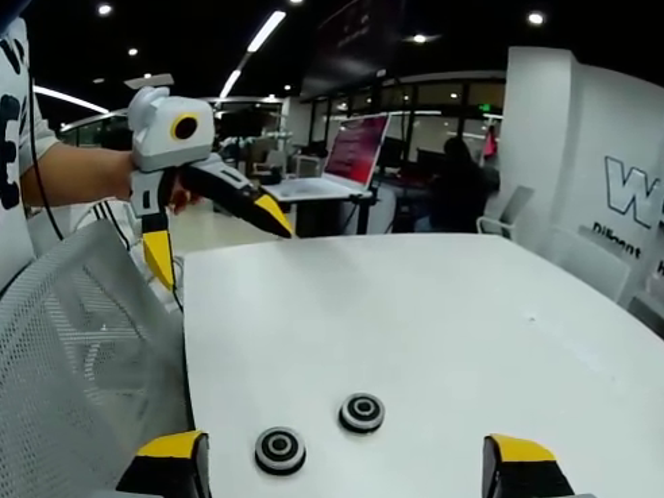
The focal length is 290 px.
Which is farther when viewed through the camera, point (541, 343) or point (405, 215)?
point (405, 215)

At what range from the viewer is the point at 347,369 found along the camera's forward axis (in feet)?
1.019

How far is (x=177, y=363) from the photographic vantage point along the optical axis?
298 millimetres

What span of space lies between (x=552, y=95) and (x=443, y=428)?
2.805m

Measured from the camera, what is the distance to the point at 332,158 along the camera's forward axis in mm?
987

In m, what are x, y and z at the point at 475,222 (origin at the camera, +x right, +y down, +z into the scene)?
(1.163, -0.256, 2.131)

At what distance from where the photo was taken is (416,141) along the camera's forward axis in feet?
13.011

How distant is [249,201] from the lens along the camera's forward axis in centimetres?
23.6

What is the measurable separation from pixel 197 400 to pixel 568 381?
1.688 feet

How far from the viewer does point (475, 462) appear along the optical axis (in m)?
0.190

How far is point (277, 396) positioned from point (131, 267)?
0.231 metres

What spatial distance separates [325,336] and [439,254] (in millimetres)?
496

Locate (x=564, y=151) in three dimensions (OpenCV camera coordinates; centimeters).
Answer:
(188.9, -92.1, 170.4)

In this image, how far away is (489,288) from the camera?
57.6 centimetres

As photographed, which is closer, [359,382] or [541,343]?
[359,382]

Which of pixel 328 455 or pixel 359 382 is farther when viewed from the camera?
pixel 359 382

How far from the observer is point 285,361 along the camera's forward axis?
315 mm
